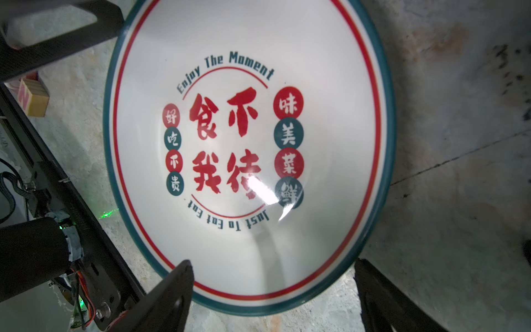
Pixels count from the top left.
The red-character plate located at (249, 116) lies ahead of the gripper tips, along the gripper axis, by 2.2 inches.
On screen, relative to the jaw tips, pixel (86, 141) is higher.
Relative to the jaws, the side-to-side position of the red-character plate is 0.5 inches to the left.
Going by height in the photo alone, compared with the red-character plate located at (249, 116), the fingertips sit lower.
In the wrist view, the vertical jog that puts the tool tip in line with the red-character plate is 2.3 inches up.
